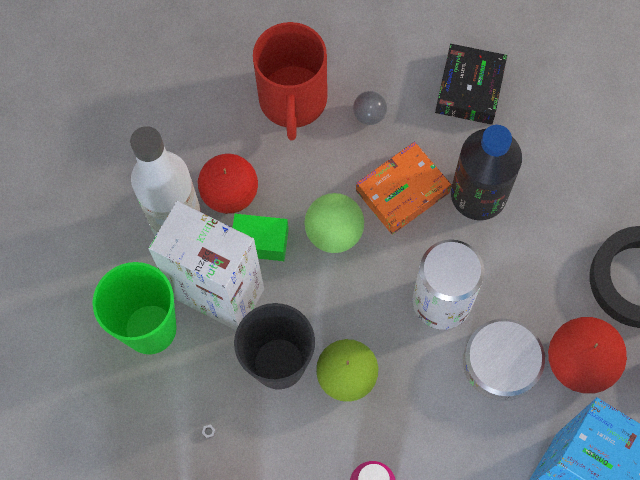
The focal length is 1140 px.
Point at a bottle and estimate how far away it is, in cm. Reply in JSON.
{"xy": [159, 178], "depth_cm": 113.4}
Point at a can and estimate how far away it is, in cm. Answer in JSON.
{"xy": [447, 284], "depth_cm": 114.9}
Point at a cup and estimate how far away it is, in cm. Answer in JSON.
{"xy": [275, 344], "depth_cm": 125.2}
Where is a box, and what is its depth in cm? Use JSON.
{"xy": [208, 265], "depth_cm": 110.2}
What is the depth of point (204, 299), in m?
1.195
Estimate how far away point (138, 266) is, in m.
1.171
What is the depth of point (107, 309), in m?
1.193
